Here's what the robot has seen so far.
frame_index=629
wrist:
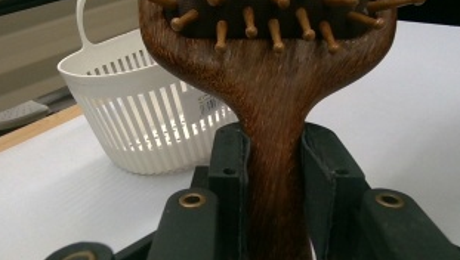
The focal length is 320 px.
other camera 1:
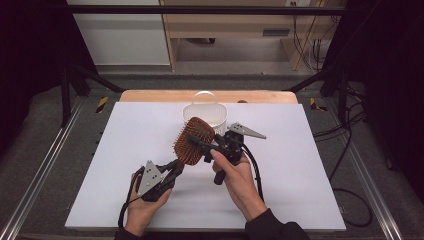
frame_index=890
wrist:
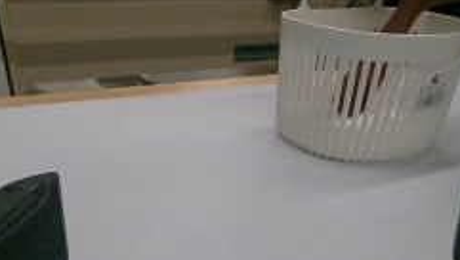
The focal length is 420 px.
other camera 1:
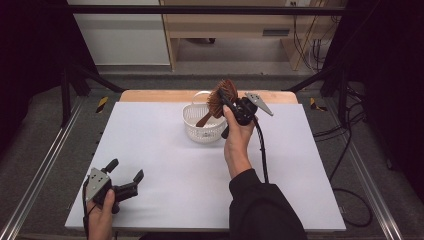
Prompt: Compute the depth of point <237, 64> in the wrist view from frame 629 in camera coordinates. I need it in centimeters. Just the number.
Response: 8.3

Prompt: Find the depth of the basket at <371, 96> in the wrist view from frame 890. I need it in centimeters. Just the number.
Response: 30.4

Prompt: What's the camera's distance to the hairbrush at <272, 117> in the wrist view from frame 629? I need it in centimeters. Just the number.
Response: 8.5

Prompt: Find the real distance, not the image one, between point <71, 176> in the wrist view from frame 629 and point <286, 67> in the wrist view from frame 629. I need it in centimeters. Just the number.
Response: 28.6

